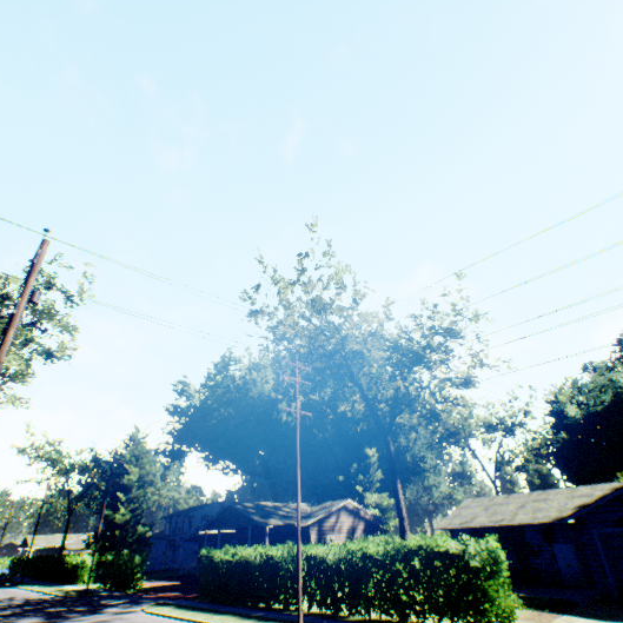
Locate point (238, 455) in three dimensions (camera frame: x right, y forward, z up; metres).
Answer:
(-11.70, 59.75, -23.75)

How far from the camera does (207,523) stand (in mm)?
36301

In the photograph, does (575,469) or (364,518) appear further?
(575,469)

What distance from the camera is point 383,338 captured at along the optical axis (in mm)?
36147

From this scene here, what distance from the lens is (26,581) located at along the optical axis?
48.6m

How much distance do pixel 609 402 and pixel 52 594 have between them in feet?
204

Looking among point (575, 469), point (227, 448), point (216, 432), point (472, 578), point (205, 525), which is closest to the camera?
point (472, 578)

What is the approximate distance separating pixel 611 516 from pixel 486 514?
1058 cm

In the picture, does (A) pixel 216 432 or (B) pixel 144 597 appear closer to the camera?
(B) pixel 144 597

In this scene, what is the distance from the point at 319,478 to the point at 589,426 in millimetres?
40478

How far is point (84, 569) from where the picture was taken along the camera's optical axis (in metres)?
39.6

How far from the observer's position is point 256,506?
34.9 meters

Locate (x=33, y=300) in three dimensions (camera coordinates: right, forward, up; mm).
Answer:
(-8335, 11647, 199)

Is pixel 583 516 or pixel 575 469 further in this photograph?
pixel 575 469

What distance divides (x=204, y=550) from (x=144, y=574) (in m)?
38.0

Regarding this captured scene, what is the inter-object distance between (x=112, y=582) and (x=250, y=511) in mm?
14121

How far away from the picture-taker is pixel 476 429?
135 ft

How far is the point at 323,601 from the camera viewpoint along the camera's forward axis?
55.3ft

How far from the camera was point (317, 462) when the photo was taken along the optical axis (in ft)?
183

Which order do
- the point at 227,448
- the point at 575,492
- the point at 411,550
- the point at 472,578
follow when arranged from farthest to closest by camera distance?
the point at 227,448 > the point at 575,492 > the point at 411,550 > the point at 472,578

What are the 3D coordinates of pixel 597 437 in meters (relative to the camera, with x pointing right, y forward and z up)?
(36.55, 45.89, -16.46)

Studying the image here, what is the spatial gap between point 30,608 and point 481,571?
29663 mm

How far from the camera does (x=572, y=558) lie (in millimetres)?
21618
